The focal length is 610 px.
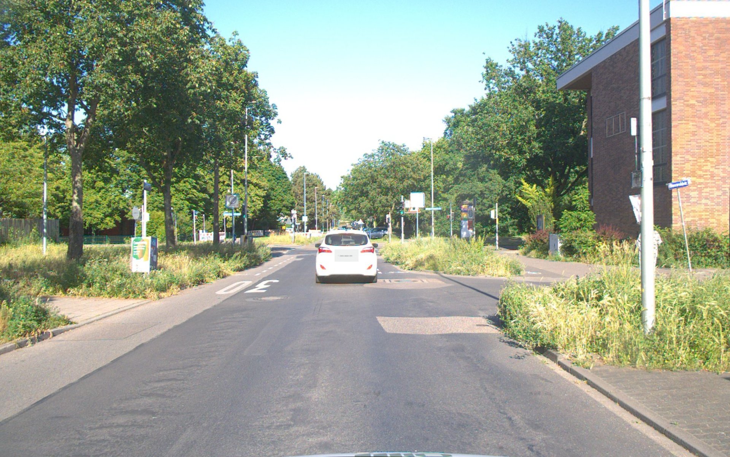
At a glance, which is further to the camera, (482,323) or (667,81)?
(667,81)

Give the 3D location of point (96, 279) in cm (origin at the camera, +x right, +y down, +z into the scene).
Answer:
(-640, 122, 1431)

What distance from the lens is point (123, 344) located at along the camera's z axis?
27.7ft

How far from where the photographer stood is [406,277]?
19.3 metres

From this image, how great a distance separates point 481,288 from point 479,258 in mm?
5402

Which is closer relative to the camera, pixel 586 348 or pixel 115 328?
pixel 586 348

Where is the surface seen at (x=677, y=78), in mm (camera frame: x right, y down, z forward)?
(12583, -5710, 25199)

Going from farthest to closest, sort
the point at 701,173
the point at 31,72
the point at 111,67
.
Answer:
1. the point at 701,173
2. the point at 111,67
3. the point at 31,72

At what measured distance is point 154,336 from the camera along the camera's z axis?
903 centimetres

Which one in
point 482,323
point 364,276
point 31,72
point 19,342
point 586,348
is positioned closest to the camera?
point 586,348

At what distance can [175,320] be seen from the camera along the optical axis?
10661 mm

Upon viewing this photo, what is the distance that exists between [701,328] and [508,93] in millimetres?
39493

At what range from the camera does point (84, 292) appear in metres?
14.1

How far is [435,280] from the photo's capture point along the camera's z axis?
18.3 m

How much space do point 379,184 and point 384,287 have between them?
188 ft

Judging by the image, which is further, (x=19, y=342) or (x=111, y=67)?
(x=111, y=67)

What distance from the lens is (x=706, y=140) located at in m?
25.2

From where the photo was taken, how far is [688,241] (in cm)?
2098

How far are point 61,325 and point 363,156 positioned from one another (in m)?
67.7

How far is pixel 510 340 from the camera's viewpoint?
27.2ft

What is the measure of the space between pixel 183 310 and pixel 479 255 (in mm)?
11611

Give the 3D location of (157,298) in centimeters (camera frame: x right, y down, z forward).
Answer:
(-505, 165, 1449)

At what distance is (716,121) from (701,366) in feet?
73.8
